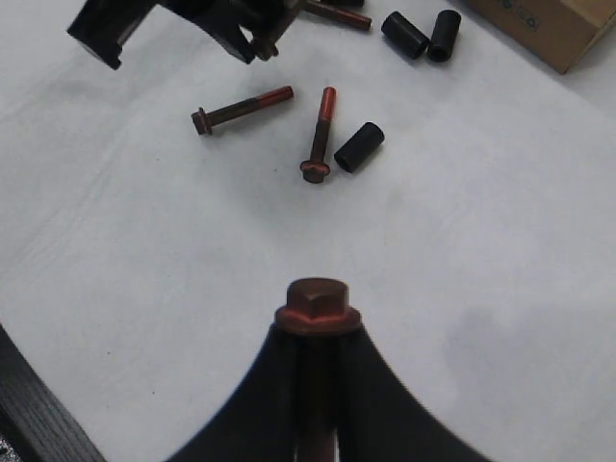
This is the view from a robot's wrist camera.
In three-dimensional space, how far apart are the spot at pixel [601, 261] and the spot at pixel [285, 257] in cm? About 18.0 cm.
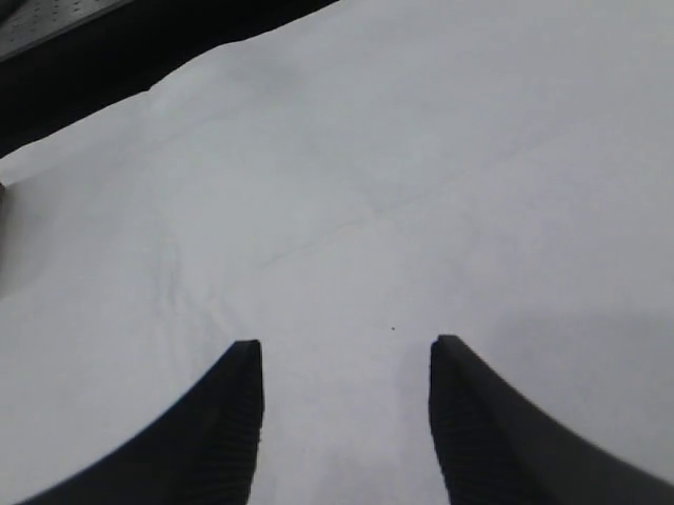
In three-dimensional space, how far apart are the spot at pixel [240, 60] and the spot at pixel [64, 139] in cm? About 15.1 cm.
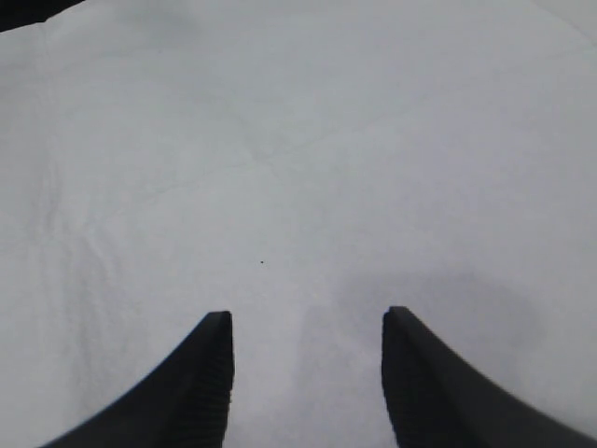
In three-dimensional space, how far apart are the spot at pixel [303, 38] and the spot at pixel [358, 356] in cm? About 24.2 cm.
